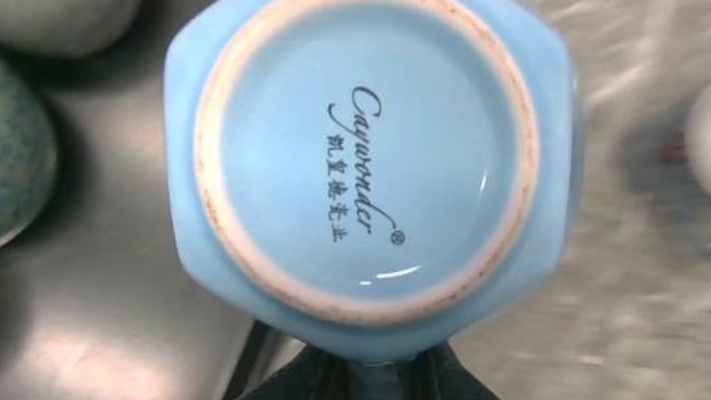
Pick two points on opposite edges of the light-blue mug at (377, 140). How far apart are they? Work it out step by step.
Actual span ≈ 6.1 cm
Edges: (179, 253), (562, 37)
Apparent span = sqrt((562 - 179)^2 + (253 - 37)^2) = 440 px
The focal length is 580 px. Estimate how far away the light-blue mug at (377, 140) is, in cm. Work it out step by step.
Distance from the camera = focal length * actual span / apparent span = 580 * 6.1 / 440 = 8.0 cm
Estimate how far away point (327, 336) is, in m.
0.08
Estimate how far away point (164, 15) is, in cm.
30.6
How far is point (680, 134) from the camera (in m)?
0.29
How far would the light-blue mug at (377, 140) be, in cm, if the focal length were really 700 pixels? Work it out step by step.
Distance from the camera = focal length * actual span / apparent span = 700 * 6.1 / 440 = 9.7 cm
